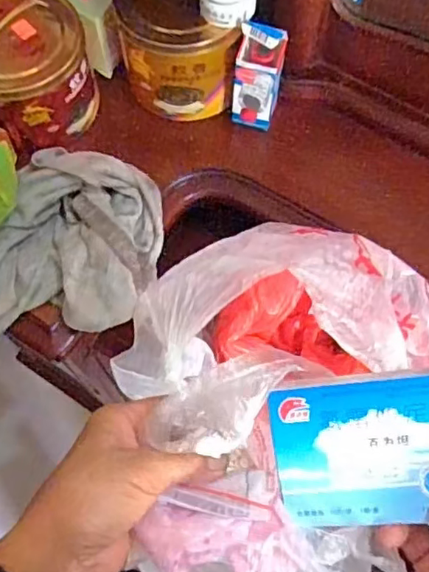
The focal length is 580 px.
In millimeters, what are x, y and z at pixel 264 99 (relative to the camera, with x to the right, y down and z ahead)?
(52, -192, 611)

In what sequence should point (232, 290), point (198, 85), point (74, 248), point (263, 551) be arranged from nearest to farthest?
1. point (263, 551)
2. point (232, 290)
3. point (74, 248)
4. point (198, 85)

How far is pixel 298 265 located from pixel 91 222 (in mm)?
214

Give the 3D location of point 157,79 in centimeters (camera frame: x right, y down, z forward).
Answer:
(-5.8, -21.0, 60.2)

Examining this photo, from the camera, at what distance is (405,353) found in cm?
51.1

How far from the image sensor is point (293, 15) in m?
0.61

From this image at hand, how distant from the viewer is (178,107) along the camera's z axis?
0.65 meters

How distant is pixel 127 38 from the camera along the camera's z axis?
0.60m

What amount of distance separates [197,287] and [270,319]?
0.13m

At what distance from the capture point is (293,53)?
63.0 cm

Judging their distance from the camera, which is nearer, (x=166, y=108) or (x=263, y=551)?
(x=263, y=551)

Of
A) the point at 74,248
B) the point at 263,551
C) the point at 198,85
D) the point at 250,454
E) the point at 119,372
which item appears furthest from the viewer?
the point at 198,85

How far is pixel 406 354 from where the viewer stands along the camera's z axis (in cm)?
51.2

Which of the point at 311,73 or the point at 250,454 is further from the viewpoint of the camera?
the point at 311,73

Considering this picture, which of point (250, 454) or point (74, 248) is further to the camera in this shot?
point (74, 248)

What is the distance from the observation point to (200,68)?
0.59m

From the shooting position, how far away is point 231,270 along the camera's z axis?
0.45m

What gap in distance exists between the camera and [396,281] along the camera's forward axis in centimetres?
52.7

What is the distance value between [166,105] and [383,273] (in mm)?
303

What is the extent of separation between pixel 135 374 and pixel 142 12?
1.216 ft

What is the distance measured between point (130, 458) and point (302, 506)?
0.325ft

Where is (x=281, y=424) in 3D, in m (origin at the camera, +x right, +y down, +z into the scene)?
(0.037, 0.076, 0.314)

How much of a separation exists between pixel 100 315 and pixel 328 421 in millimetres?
295
